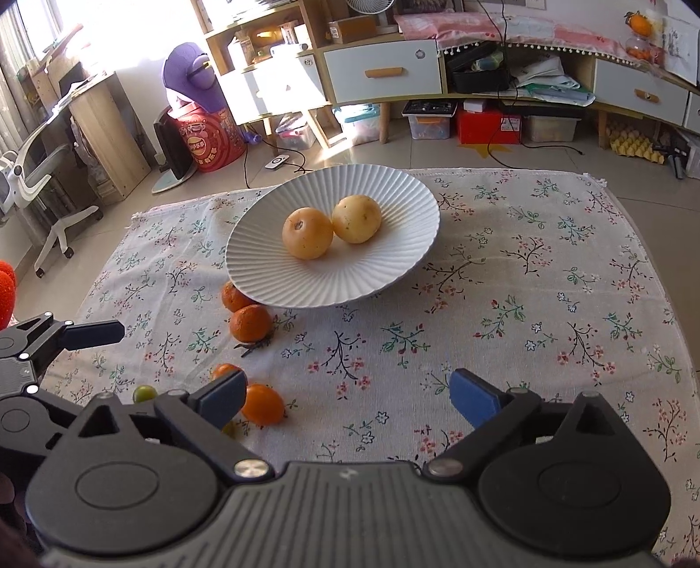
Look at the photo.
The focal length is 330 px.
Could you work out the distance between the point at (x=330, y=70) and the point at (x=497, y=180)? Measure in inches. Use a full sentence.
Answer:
Measured point to point, the point at (x=330, y=70) and the point at (x=497, y=180) are 32.5 in apart.
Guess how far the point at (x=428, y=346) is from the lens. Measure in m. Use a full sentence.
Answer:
The point at (x=428, y=346) appears at a camera distance of 0.250 m.
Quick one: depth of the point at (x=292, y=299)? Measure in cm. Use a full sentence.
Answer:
The z-distance from the camera to the point at (x=292, y=299) is 25.9 cm.
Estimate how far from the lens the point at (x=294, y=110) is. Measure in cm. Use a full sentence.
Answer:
The camera is separated from the point at (x=294, y=110) by 106.2 cm.
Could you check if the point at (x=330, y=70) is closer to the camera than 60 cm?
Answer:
no
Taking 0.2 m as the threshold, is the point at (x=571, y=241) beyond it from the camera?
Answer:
yes
